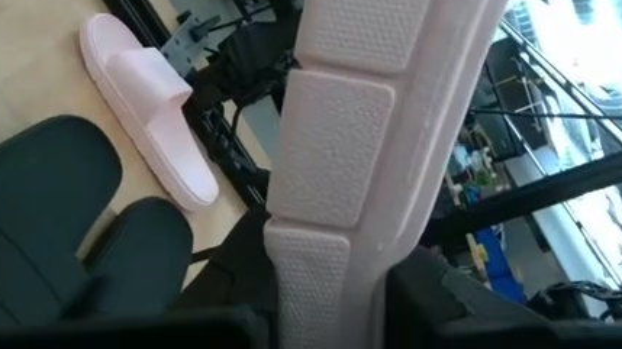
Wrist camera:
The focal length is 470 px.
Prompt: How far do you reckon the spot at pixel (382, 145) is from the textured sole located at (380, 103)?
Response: 7 mm

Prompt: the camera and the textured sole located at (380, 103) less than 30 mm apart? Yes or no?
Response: no

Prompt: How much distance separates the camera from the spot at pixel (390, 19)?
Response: 72 mm

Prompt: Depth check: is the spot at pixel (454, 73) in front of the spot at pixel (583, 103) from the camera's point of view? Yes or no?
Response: yes

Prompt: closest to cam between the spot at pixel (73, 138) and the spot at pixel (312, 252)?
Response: the spot at pixel (312, 252)

